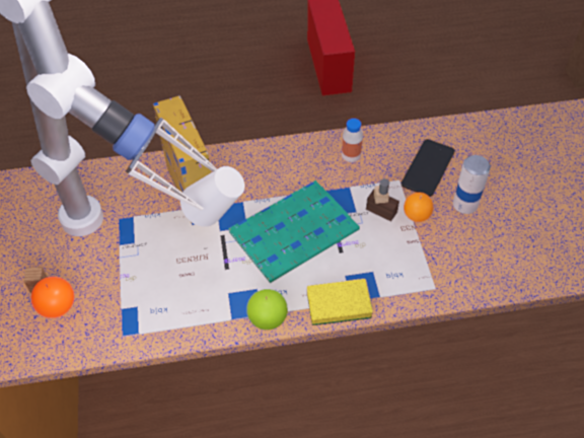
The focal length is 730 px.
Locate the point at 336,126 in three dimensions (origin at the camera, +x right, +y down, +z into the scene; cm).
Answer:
(17.0, -35.7, 281.1)

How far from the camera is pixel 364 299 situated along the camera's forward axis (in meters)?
1.378

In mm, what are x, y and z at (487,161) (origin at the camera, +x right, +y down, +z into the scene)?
(385, -113, 1441)

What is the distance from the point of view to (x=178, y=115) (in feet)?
4.690

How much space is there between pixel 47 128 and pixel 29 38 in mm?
250

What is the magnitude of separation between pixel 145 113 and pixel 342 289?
67.15 inches

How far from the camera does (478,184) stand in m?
1.447

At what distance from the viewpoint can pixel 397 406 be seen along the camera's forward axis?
214.0cm

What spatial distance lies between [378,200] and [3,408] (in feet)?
2.871

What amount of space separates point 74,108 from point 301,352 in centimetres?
134.7

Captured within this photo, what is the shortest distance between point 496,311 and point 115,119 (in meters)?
0.805

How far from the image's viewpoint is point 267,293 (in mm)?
1339

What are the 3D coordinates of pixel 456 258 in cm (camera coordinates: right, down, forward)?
(33.0, 7.8, 146.6)

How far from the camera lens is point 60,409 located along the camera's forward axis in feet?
6.375

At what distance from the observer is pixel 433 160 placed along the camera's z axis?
5.281ft

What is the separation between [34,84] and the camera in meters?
1.046

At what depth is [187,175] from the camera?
1392mm

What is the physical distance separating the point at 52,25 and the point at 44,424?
1.096 metres
